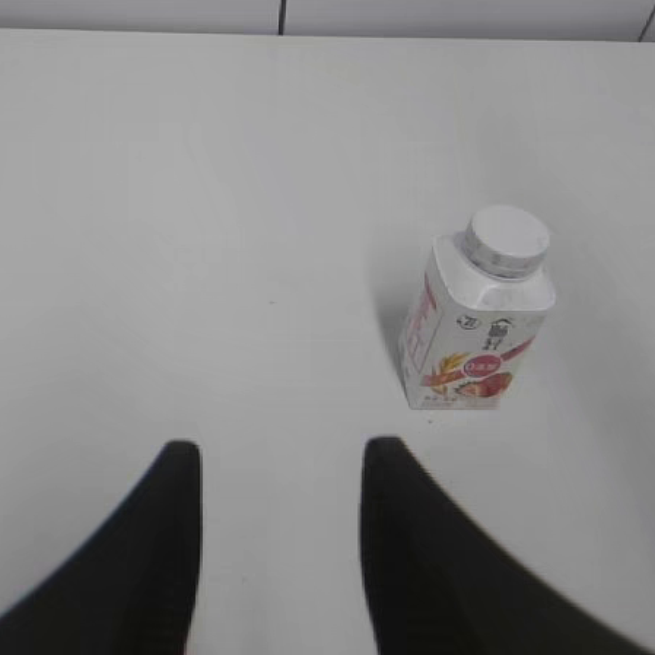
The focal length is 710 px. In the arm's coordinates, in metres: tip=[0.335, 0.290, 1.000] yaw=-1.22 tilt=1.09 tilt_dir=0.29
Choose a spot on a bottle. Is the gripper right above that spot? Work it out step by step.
Bottle: pixel (474, 328)
Going straight down, the gripper lands: below the image
Error right in the image ~ 0.117 m
Error up in the image ~ 0.165 m
Image right, in the arm's axes = (cos(yaw), sin(yaw)) = (cos(-1.22), sin(-1.22)) = (0.344, -0.939)
Image up, in the arm's axes = (-sin(yaw), cos(yaw)) = (0.939, 0.344)
Move = error right * image right + error up * image up = 0.117 * (0.344, -0.939) + 0.165 * (0.939, 0.344) = (0.195, -0.053) m
New position = tip + move = (0.335, 0.290) + (0.195, -0.053) = (0.530, 0.237) m
Length of the move = sqrt(0.195**2 + (-0.053)**2) = 0.202 m
Lined up (within 0.02 m)? 0.202 >= 0.02, so no
